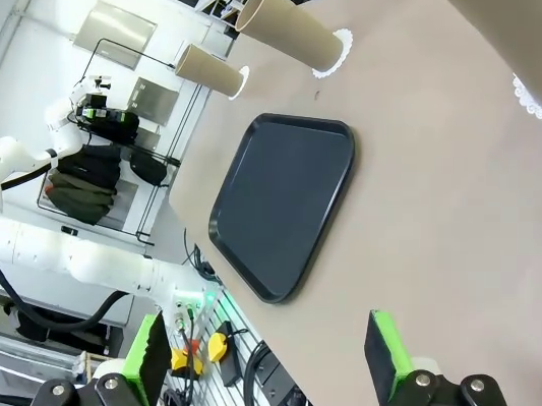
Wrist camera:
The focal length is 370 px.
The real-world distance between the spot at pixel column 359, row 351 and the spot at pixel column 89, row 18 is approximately 426 centimetres.
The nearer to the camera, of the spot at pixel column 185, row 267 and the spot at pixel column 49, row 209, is the spot at pixel column 185, row 267.
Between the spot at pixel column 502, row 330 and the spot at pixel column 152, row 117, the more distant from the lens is the spot at pixel column 152, row 117.
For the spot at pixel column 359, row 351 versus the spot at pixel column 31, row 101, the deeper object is the spot at pixel column 31, row 101.
